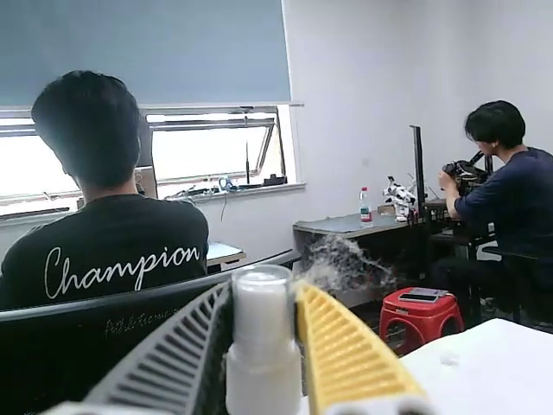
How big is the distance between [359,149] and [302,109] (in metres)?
0.486

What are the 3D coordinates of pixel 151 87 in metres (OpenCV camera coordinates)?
(-0.669, -0.645, 2.095)

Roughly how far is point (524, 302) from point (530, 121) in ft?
4.537

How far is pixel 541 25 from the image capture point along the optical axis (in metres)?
2.300

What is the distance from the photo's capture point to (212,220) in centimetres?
231.4

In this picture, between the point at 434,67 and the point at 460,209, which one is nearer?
the point at 460,209

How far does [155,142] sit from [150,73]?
0.374 meters

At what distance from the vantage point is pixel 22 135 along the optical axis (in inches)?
75.82

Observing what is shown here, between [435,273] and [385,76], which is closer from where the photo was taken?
[435,273]

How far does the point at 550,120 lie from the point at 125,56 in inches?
97.00

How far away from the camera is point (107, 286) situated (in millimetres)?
744

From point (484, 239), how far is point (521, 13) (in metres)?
1.550

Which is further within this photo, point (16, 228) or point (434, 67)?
point (434, 67)

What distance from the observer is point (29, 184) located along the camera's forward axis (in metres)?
2.010

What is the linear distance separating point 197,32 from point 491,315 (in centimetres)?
210.8

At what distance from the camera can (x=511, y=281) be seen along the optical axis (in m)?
1.659

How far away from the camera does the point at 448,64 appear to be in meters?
2.844

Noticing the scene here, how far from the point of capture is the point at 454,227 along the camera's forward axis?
198.8cm

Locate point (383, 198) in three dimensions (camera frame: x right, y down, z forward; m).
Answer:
(0.733, -0.068, 2.687)

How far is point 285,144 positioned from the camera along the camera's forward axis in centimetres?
247.1

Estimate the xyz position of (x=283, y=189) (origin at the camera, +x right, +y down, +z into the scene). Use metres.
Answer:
(0.045, -0.117, 2.461)
